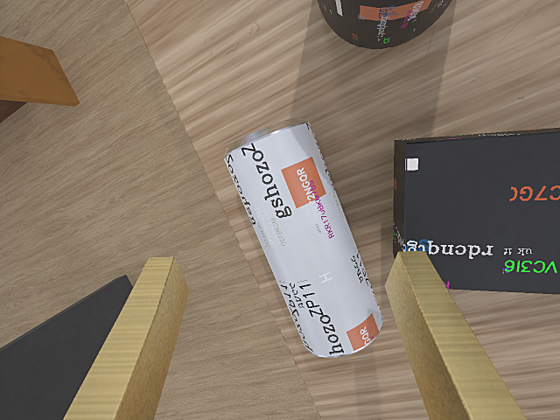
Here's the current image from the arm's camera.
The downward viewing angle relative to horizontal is 69 deg.
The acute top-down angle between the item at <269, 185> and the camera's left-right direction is 67 deg.
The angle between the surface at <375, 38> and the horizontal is 90 deg.
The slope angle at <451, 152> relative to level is 0 deg.
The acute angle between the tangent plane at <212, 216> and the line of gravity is 90 deg.
